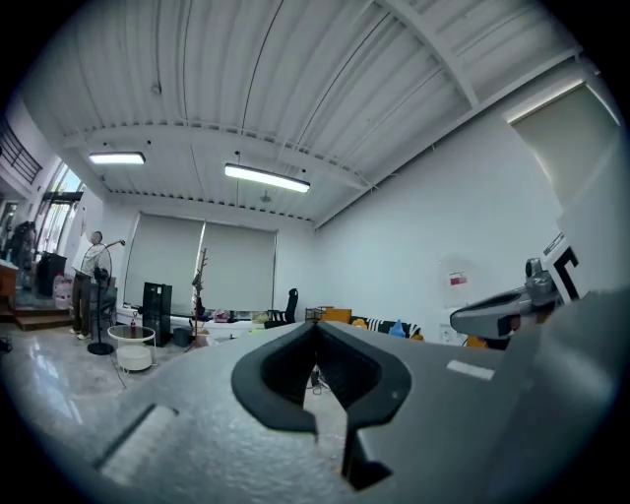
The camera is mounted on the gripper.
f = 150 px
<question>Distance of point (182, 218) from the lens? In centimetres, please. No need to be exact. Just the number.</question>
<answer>309</answer>
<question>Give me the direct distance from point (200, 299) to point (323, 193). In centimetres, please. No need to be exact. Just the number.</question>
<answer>332</answer>
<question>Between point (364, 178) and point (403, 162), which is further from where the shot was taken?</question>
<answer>point (364, 178)</answer>
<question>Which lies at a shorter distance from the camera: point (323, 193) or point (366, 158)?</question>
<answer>point (366, 158)</answer>
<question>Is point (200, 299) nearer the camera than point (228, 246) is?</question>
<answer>yes</answer>
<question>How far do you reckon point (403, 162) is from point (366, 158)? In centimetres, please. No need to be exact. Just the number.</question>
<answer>63</answer>
